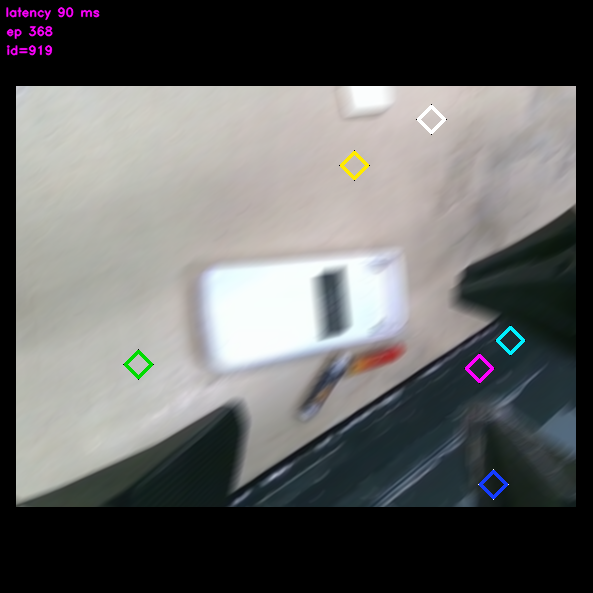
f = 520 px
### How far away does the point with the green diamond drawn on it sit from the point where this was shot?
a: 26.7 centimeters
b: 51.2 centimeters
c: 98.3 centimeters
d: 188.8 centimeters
a

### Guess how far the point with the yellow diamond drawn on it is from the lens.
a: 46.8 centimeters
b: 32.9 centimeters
b

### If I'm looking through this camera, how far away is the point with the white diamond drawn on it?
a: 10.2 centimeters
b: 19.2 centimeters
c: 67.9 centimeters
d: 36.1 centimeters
d

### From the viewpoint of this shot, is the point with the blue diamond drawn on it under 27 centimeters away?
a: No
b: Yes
b

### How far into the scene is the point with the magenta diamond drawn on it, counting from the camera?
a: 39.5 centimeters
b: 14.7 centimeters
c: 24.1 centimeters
a

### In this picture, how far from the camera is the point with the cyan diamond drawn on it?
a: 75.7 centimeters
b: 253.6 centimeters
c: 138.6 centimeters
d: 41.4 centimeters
d

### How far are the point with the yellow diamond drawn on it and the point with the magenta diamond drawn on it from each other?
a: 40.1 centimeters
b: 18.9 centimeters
b

